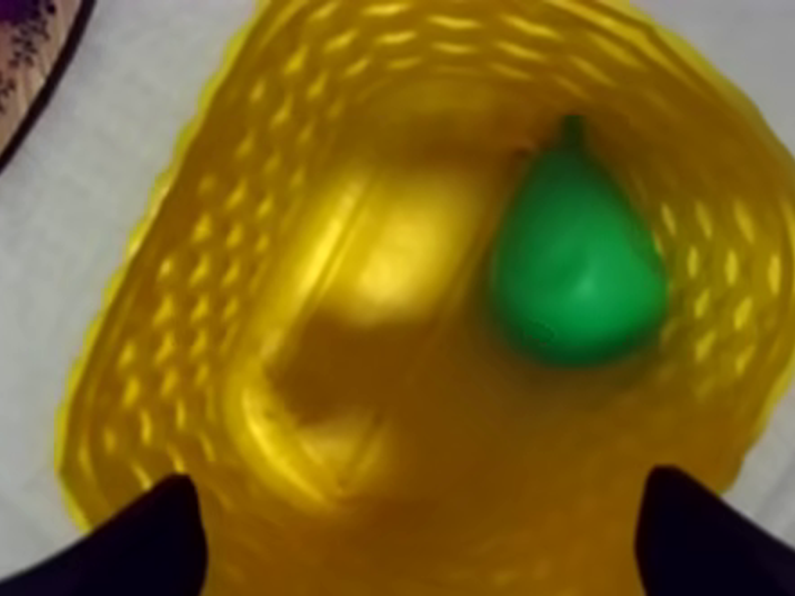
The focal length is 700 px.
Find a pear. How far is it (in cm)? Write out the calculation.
Location: (571, 270)
Edge pixels: (517, 187), (619, 359)
Span in the image = √((619 − 517)² + (359 − 187)²) = 200 px
True span ≈ 7.3 cm
Distance from the camera = focal length × true span ÷ span in the image = 700 × 7.3 ÷ 200 = 25.6 cm
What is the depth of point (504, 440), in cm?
27.0
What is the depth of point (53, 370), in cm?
27.2
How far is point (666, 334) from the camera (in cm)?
24.0
